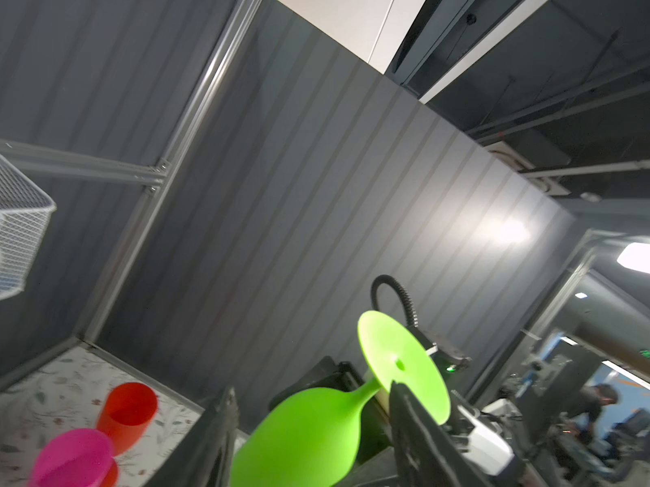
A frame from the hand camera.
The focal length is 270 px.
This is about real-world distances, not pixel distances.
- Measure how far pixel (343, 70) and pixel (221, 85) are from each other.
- Around 12 inches, point to point.
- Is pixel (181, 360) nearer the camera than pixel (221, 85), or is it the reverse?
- Pixel (221, 85) is nearer.
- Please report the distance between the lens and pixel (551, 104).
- Roughly 102 inches.
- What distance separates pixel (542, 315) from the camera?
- Close to 30 inches.
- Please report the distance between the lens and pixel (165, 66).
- Its depth is about 20 inches.
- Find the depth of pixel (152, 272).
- I'd say 28 inches.
